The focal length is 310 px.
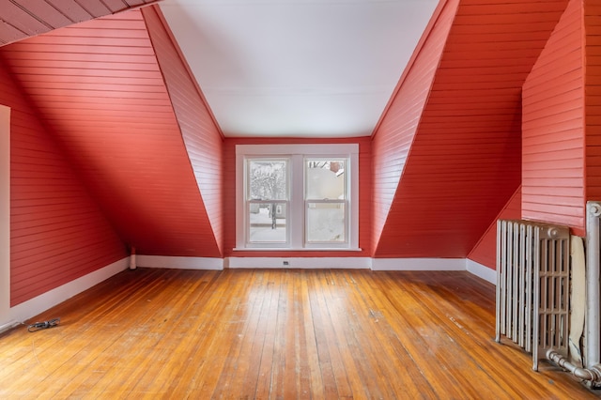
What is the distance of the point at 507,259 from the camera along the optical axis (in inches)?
97.1

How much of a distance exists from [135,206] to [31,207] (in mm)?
1091

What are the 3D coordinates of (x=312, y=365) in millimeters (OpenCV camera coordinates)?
(85, 1202, 2229)

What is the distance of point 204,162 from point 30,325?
230 cm

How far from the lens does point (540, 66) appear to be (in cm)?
241

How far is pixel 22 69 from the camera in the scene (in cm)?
257

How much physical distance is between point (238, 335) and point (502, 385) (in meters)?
1.99

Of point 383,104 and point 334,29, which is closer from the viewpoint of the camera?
point 334,29

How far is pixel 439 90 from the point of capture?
8.81ft

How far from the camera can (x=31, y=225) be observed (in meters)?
3.02

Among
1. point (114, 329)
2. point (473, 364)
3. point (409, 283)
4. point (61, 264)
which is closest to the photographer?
point (473, 364)

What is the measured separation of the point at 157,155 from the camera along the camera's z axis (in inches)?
129

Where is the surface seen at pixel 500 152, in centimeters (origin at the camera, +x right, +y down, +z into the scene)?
(207, -49, 320)

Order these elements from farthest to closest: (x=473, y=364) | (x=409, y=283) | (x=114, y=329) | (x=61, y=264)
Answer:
(x=409, y=283) > (x=61, y=264) > (x=114, y=329) > (x=473, y=364)

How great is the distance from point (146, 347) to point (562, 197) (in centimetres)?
337

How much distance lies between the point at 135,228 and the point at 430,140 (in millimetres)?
4005

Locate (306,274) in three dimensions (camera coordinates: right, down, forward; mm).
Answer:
(91, 1109, 4566)

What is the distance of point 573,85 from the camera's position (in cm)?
213

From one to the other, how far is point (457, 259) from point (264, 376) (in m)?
3.82

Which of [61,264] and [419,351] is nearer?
[419,351]

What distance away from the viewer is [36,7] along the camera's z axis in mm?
1294

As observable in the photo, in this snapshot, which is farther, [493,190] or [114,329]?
[493,190]

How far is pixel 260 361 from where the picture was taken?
229cm
